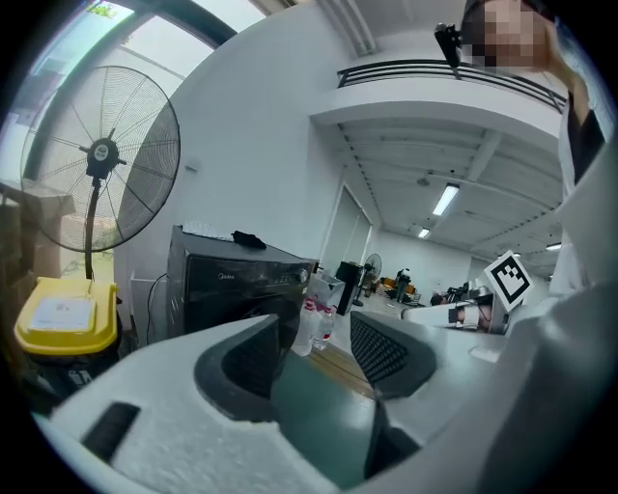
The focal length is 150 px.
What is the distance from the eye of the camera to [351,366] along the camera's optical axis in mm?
1210

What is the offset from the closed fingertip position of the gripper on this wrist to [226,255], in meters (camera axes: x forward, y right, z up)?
(0.295, -0.267, 0.022)

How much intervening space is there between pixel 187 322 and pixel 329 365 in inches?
53.06

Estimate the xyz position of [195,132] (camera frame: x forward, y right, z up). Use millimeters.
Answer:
(679, -784, 757)

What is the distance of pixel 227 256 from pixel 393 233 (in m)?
6.34

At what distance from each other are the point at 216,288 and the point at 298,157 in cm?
158.9

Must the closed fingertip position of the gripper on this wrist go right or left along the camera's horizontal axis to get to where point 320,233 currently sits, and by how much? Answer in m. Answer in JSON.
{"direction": "right", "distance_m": 0.120}

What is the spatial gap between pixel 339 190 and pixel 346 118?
120.1cm

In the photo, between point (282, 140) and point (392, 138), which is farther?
point (392, 138)

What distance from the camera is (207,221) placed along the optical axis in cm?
95.0

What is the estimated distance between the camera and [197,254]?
32.0 cm

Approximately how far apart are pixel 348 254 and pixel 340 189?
2.07 metres

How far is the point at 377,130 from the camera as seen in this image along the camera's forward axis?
5.182ft

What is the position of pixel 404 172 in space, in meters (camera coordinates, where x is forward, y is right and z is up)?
(2.198, 1.644, 1.298)

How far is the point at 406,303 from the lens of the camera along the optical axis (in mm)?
4591

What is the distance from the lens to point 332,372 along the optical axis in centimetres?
103.5

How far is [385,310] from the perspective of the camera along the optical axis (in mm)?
3659

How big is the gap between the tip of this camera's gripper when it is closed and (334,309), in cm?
163.8

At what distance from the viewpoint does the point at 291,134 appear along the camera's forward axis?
1311 mm

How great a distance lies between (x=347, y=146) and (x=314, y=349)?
2.86m

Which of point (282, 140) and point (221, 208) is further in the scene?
point (282, 140)

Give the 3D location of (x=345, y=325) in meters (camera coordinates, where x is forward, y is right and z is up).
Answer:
(2.346, 0.585, -1.430)

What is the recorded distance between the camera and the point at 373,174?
105.34 inches

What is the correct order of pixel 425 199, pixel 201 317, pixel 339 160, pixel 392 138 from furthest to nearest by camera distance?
pixel 425 199 > pixel 339 160 > pixel 392 138 > pixel 201 317

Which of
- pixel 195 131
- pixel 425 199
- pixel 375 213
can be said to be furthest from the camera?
pixel 375 213

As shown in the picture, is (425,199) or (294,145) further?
(425,199)

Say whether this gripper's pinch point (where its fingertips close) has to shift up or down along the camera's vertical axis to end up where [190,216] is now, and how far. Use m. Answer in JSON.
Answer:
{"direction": "up", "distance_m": 0.251}
